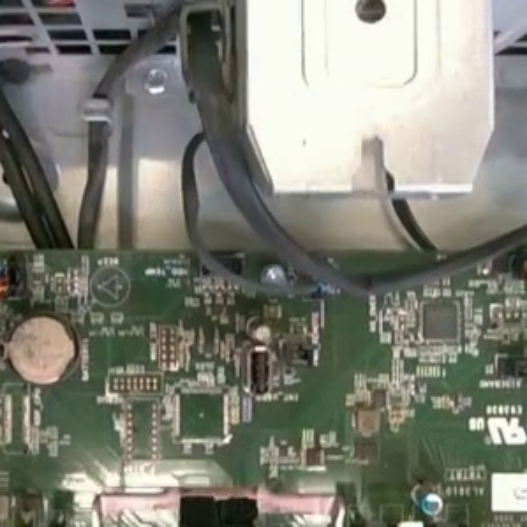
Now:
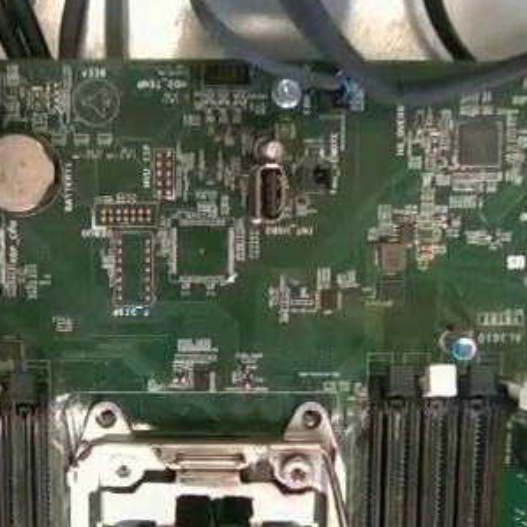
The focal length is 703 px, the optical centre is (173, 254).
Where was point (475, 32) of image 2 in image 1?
[435, 221]
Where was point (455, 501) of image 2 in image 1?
out of view
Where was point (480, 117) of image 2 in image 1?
[441, 298]
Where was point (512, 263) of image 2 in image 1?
[473, 425]
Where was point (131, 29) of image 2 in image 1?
[140, 215]
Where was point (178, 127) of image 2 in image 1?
[181, 308]
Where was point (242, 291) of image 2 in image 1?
[236, 450]
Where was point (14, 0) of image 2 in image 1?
[40, 194]
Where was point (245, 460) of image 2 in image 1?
out of view
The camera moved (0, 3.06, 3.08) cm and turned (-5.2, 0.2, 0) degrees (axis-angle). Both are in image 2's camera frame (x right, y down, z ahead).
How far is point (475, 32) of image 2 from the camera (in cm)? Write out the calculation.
Match in image 1: (435, 221)
Lens distortion: small
With the camera's turn undone = (435, 221) rotated by (5.2, -0.2, 0) degrees = (434, 157)
Shift in y = 157 - 32 = 125 px
Pixels from centre = 157 - 254 = -97 px
Depth = (focal length * move down - pixels from centre * move ahead) / shift = (703 * 3.06 - (-97) * 3.08) / 125 = (2151.18 - (-298.76)) / 125 = 2449.94 / 125 = 19.6 cm
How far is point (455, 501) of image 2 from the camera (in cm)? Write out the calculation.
Match in image 1: out of view, so can't triangulate
Estimated depth: about 19.0 cm
